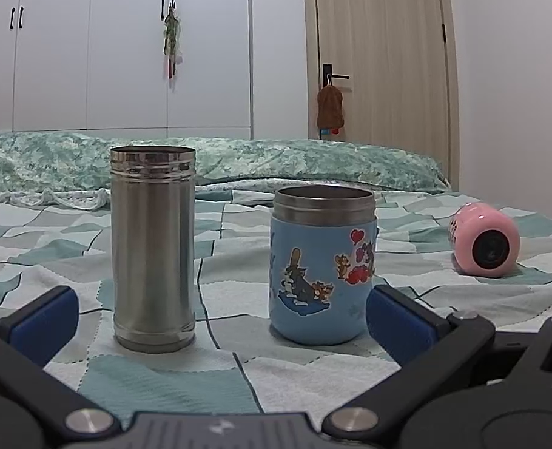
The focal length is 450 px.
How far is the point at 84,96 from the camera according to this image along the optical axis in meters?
2.152

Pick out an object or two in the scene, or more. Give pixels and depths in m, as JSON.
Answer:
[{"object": "green patterned quilt", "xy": [64, 164], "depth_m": 1.162}, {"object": "tall steel cup", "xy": [154, 249], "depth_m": 0.302}, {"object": "blue cartoon cup", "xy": [321, 266], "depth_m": 0.321}, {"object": "pink cup", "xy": [487, 241], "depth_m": 0.480}]

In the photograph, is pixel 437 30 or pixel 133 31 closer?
pixel 133 31

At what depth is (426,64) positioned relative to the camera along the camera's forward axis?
95.34 inches

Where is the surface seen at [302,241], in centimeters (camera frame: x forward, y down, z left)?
(32.2, 1.2, -1.9)

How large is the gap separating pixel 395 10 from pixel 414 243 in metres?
2.153

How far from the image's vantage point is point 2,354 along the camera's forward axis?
0.247 feet

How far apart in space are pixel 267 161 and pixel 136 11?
5.007 ft

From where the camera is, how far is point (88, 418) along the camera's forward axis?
62 mm

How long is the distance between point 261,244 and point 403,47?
2184mm

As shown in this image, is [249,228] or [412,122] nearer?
[249,228]

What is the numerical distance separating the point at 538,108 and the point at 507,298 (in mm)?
1887

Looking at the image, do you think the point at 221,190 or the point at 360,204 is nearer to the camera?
the point at 360,204

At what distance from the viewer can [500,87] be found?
211.9 cm

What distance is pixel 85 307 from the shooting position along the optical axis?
1.209ft

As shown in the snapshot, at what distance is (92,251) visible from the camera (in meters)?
0.593

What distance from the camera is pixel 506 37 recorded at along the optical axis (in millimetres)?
1987

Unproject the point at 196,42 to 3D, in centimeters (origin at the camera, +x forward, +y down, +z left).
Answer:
(220.2, -94.7, 40.3)
